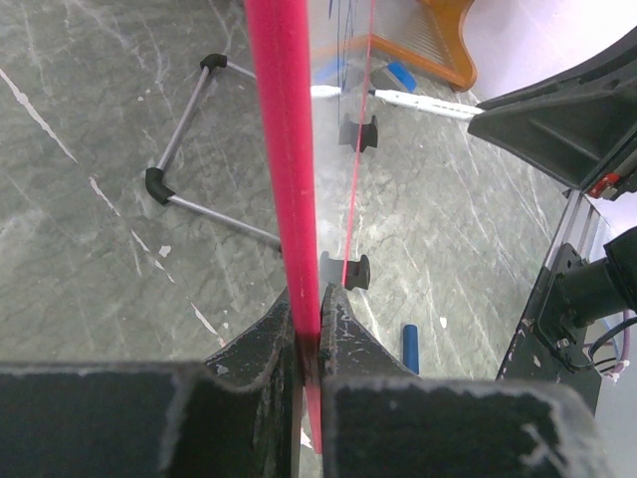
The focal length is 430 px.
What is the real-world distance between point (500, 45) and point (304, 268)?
28.82 inches

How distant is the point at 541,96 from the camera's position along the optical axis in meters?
0.232

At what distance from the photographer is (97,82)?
0.299 m

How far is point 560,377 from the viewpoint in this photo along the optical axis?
0.430 meters

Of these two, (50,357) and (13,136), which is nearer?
(50,357)

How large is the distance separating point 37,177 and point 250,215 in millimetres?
132

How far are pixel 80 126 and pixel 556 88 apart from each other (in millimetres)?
286

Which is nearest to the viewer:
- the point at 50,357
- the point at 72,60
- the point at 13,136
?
the point at 50,357

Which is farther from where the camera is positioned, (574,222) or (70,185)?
(574,222)

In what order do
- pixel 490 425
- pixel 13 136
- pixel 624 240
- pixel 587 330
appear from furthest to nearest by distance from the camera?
pixel 587 330
pixel 624 240
pixel 13 136
pixel 490 425

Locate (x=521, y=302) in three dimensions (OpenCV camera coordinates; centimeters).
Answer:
(22.2, 6.9, 46.0)

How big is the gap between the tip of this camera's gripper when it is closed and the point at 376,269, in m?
0.220

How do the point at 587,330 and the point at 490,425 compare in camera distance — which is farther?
the point at 587,330

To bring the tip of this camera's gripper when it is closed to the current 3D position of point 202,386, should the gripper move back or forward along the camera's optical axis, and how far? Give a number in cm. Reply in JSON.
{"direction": "back", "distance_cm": 11.1}

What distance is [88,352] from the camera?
223 millimetres

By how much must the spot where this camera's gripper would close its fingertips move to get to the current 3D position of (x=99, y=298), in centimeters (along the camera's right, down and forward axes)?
(-11.9, 1.4, 8.8)

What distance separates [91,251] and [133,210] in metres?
0.038

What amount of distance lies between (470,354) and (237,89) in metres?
0.310

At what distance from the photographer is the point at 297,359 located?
100 mm

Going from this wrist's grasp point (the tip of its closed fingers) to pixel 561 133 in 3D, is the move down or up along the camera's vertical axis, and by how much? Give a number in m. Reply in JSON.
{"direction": "up", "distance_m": 0.076}

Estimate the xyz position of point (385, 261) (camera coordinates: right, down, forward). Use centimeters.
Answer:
(5.9, 2.0, 37.4)

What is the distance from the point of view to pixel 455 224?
0.460 meters

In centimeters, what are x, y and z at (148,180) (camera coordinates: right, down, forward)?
(-11.0, -3.8, 28.3)

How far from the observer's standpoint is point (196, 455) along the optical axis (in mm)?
37

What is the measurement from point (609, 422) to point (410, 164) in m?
0.354

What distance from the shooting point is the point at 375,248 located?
0.375 meters

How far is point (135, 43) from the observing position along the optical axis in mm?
333
